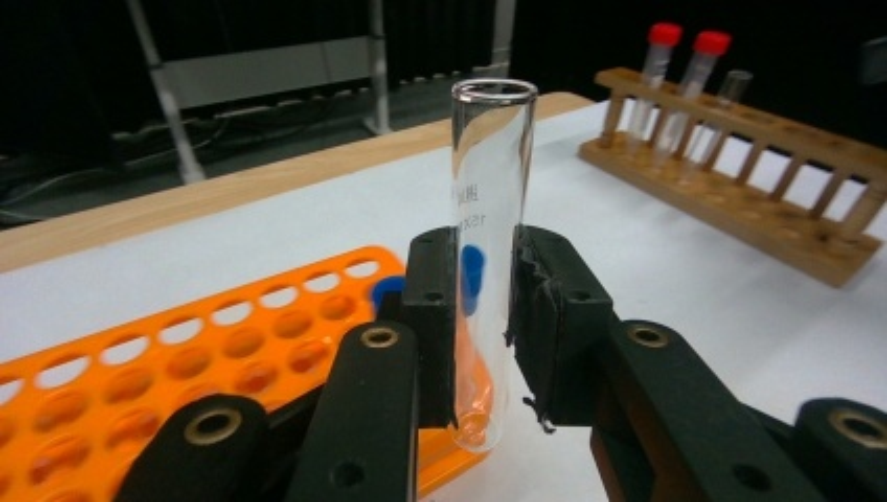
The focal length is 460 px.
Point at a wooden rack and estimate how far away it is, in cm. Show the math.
Position in the image: (827, 245)
Edges: (717, 226), (755, 108)
Apparent span = √((755 − 717)² + (226 − 108)²) = 124 px
Actual span ≈ 9.3 cm
Distance = focal length × actual span ÷ apparent span = 460 × 9.3 ÷ 124 = 34.5 cm
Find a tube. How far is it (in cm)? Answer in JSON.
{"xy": [494, 101], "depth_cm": 7.0}
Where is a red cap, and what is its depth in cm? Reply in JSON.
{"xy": [712, 40], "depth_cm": 33.9}
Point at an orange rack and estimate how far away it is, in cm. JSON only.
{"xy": [245, 341], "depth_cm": 20.5}
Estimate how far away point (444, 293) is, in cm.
7.7
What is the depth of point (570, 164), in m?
0.452
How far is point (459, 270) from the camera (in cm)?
8.6
